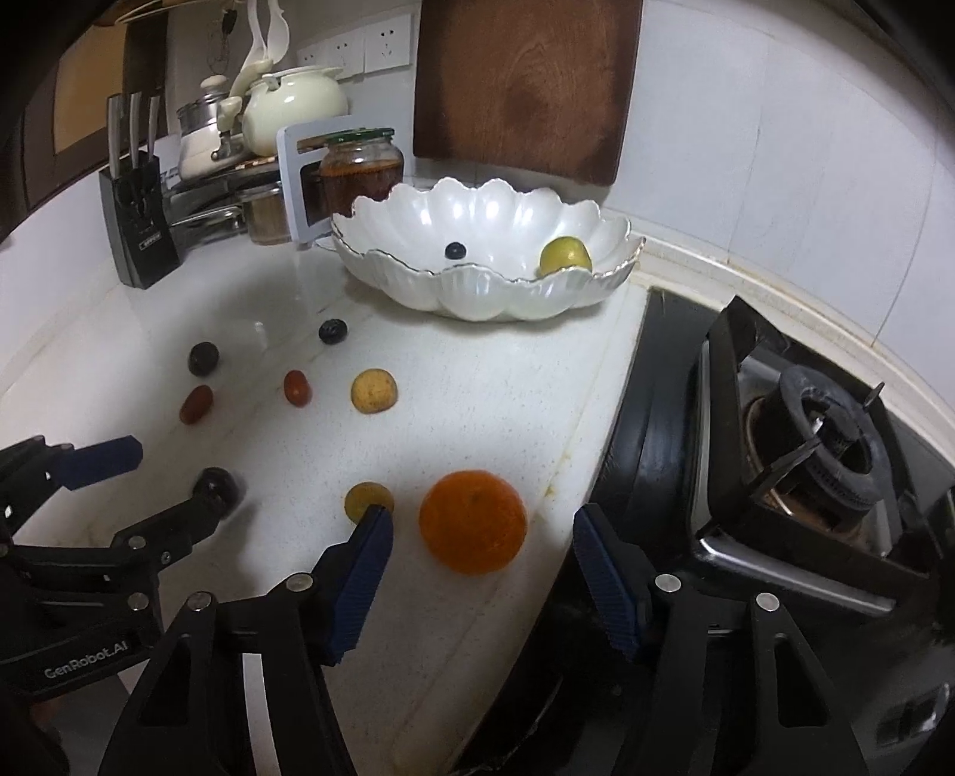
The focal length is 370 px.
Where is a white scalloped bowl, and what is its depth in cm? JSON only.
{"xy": [393, 243], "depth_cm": 35.3}
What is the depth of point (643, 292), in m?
0.352
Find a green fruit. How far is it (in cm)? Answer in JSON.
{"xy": [565, 252], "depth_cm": 29.0}
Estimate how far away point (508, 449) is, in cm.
20.1
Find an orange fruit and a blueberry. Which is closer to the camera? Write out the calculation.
Orange fruit: pixel (472, 521), depth ~ 13.5 cm
Blueberry: pixel (333, 329), depth ~ 25.5 cm
Compare the depths: 13.5 < 25.5
Closer to the camera: orange fruit
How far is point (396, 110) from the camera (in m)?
0.387
